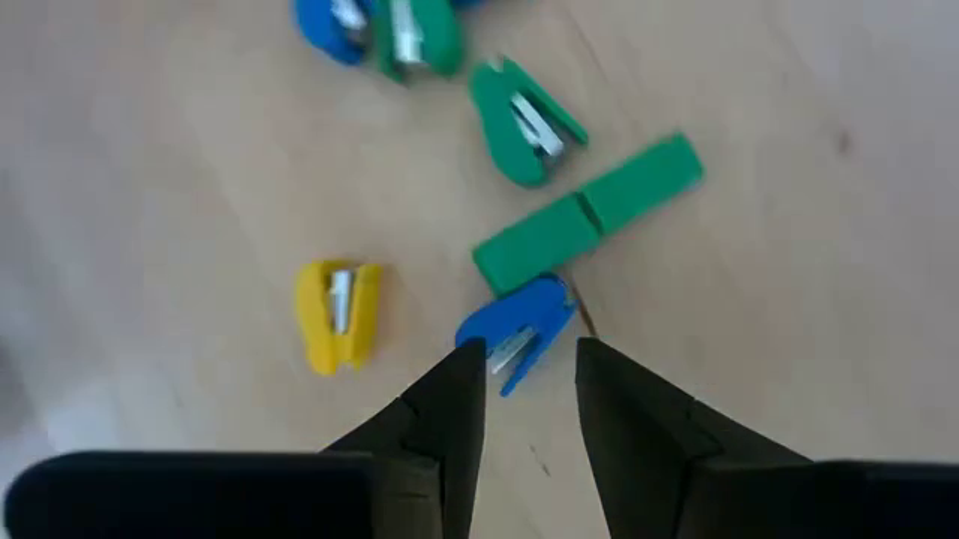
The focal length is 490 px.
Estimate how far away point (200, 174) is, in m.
0.19
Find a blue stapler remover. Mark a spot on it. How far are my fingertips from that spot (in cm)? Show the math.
Where the fingertips would meet: at (528, 359), depth ~ 11.0 cm
Blue stapler remover: at (517, 330), depth ~ 15.4 cm
Ahead = object depth - fingertip depth = 15.4 - 11.0 = 4.4 cm
Right of the fingertips ~ 0.1 cm
Down from the fingertips ~ -0.1 cm
Total distance = sqrt(ahead**2 + right**2 + down**2) = sqrt(4.4**2 + 0.1**2 + (-0.1)**2) = 4.4 cm
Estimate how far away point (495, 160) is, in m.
0.15
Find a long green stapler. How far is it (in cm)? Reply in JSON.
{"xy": [586, 214], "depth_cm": 15.5}
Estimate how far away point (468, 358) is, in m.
0.09
